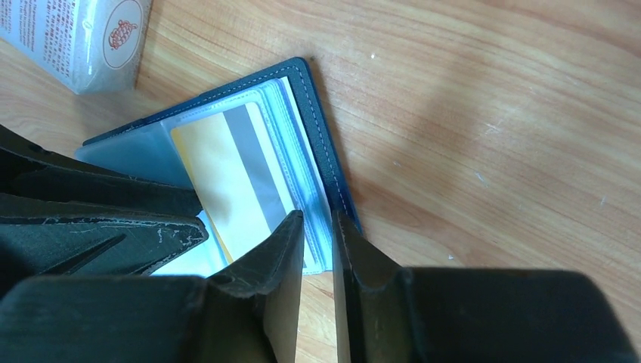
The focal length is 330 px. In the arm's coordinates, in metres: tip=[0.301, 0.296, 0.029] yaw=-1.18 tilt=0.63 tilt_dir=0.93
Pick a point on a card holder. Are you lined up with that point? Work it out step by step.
Card holder: at (259, 113)
Spot straight below the gripper: (308, 213)
Error right in the picture ≈ -0.022 m
Error up in the picture ≈ 0.047 m
Picture right, in the arm's axes = (cos(yaw), sin(yaw)) = (cos(-1.18), sin(-1.18)) = (0.381, -0.925)
Picture up, in the arm's axes = (-sin(yaw), cos(yaw)) = (0.925, 0.381)
Move = error right * picture right + error up * picture up = -0.022 * (0.381, -0.925) + 0.047 * (0.925, 0.381) = (0.035, 0.038) m
New position = tip + move = (0.301, 0.296) + (0.035, 0.038) = (0.336, 0.334) m
Length of the move = sqrt(0.035^2 + 0.038^2) = 0.052 m
Lined up (within 0.02 m)? 0.052 >= 0.02, so no
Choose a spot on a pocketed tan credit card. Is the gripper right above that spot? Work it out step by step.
Pocketed tan credit card: at (223, 143)
Spot straight below the gripper: (308, 213)
Error right in the picture ≈ -0.043 m
Error up in the picture ≈ 0.032 m
Picture right, in the arm's axes = (cos(yaw), sin(yaw)) = (cos(-1.18), sin(-1.18)) = (0.381, -0.925)
Picture up, in the arm's axes = (-sin(yaw), cos(yaw)) = (0.925, 0.381)
Move = error right * picture right + error up * picture up = -0.043 * (0.381, -0.925) + 0.032 * (0.925, 0.381) = (0.013, 0.052) m
New position = tip + move = (0.301, 0.296) + (0.013, 0.052) = (0.314, 0.348) m
Length of the move = sqrt(0.013^2 + 0.052^2) = 0.054 m
Lined up (within 0.02 m)? 0.054 >= 0.02, so no
